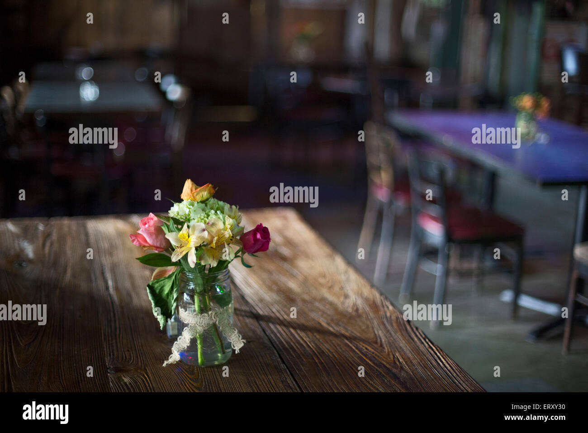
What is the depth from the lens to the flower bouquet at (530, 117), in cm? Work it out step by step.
Edge pixels: (530, 92), (530, 142)
Physical size across the line of sight ~ 25.9 cm
Apparent size = 142 - 92 = 50 px
Focal length ~ 660 px
Depth = focal length * physical size / apparent size = 660 * 25.9 / 50 = 341.9 cm
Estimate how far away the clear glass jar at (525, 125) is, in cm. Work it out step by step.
Edge pixels: (526, 111), (526, 142)
Physical size across the line of sight ~ 16.1 cm
Apparent size = 142 - 111 = 31 px
Depth = focal length * physical size / apparent size = 660 * 16.1 / 31 = 342.8 cm
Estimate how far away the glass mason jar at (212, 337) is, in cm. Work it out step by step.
Edge pixels: (204, 274), (205, 366)
Physical size across the line of sight ~ 19.0 cm
Apparent size = sqrt((205 - 204)**2 + (366 - 274)**2) = 92 px
Depth = focal length * physical size / apparent size = 660 * 19.0 / 92 = 136.3 cm
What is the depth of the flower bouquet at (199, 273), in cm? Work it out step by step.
Edge pixels: (189, 178), (189, 365)
Physical size across the line of sight ~ 37.3 cm
Apparent size = 365 - 178 = 187 px
Depth = focal length * physical size / apparent size = 660 * 37.3 / 187 = 131.6 cm
